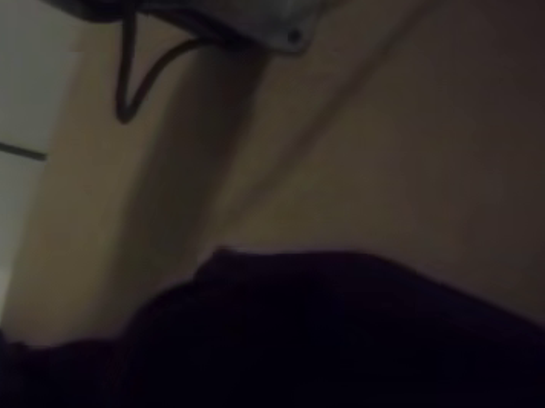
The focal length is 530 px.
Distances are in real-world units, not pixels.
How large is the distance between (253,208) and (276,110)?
0.05 meters

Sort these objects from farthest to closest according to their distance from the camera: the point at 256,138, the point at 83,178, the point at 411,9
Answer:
the point at 83,178
the point at 256,138
the point at 411,9

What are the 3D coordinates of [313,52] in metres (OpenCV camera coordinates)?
(0.022, -0.075, 0.255)

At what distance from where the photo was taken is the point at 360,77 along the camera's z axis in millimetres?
230

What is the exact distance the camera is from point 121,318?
32.7cm

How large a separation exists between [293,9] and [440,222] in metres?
0.14

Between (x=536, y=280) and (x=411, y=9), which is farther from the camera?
(x=411, y=9)

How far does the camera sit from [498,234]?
173mm

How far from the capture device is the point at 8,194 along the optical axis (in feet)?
3.89

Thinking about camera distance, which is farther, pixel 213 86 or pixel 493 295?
pixel 213 86

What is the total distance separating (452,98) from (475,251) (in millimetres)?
59

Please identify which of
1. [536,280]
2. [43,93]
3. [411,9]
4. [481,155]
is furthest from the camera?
[43,93]

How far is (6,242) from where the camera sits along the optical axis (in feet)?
4.09

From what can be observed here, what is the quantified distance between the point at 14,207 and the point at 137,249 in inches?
40.92

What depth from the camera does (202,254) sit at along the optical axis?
28.2cm

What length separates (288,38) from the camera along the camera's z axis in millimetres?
265

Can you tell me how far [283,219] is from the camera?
24.6 cm

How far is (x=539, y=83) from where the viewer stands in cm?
17.1

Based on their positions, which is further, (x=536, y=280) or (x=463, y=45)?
(x=463, y=45)

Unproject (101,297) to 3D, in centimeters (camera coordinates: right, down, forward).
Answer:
(-11.9, 6.5, 35.2)

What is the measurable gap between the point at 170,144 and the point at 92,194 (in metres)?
0.10

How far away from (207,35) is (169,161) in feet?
0.27

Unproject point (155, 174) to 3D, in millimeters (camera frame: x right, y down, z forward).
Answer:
(-74, -19, 333)
